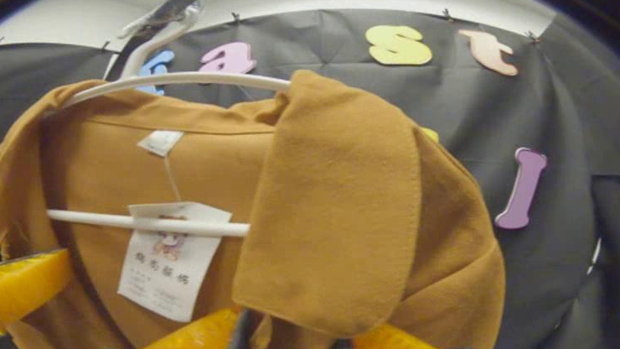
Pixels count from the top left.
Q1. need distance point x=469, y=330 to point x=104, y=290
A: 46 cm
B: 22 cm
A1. B

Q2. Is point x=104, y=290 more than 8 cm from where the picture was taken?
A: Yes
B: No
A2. A

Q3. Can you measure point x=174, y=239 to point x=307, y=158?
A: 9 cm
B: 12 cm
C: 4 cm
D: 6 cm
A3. A

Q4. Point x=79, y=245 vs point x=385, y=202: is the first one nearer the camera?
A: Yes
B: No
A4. B

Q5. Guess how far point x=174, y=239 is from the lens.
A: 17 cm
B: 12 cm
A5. B

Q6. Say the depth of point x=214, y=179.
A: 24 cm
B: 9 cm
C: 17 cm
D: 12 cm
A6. D

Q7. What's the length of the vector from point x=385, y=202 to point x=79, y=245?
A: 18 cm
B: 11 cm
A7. A

